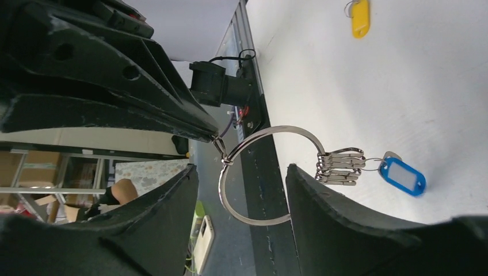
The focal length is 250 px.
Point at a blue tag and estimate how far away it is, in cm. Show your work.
Pixel: (407, 177)
Opposite edges: (396, 187), (409, 166)
Span in pixels = √((409 - 396)² + (187 - 166)²) = 25 px
True span ≈ 2.1 cm
Distance = focal length · true span / span in pixels = 250 · 2.1 / 25 = 21.0 cm
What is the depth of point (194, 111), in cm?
17.2
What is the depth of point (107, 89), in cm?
12.5
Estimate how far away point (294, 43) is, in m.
0.423
